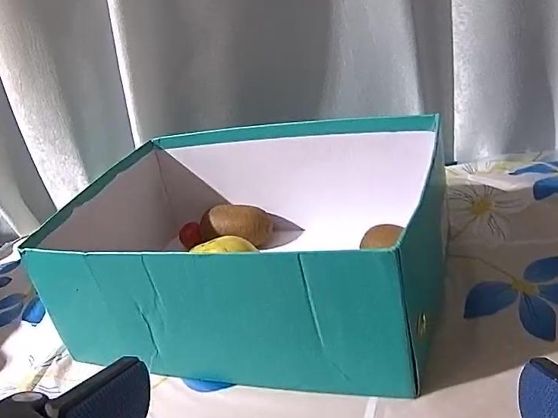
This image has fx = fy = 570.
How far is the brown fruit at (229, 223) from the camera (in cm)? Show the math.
Physical size ≈ 6.9 cm
Edge pixels: (201, 220), (272, 229)
Size in pixels = √((272 - 201)² + (229 - 220)²) = 72 px
Depth = focal length · physical size / size in pixels = 570 · 6.9 / 72 = 54.6 cm
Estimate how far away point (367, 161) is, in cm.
48.9
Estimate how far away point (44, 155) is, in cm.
57.7
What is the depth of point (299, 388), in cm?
35.9
